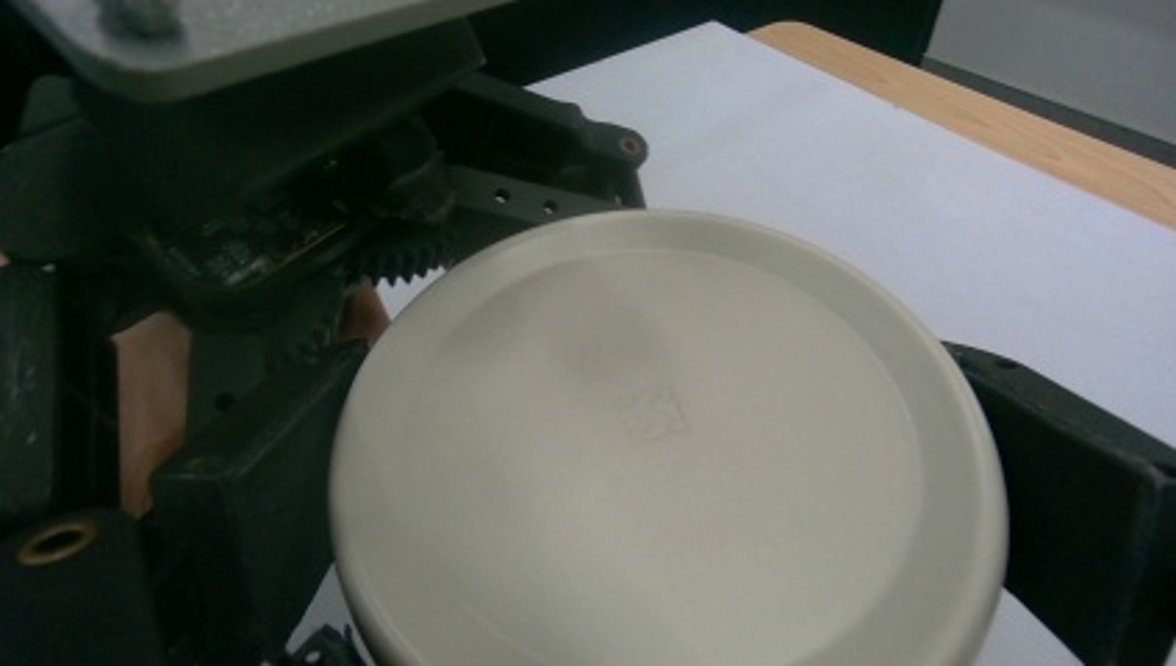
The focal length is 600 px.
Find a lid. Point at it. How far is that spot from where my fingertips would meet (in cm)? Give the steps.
Where the fingertips would meet: pixel (634, 379), depth ≈ 11.2 cm
Lid: pixel (667, 470), depth ≈ 6.7 cm
Forward = object depth - fingertip depth = 6.7 - 11.2 = -4.5 cm
Right of the fingertips ≈ 0.0 cm
Down from the fingertips ≈ 0.7 cm
Straight-line distance = √(forward² + right² + down²) = √((-4.5)² + 0.0² + 0.7²) = 4.6 cm
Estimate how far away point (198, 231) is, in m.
0.09
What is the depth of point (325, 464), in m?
0.07
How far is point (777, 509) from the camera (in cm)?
6.4
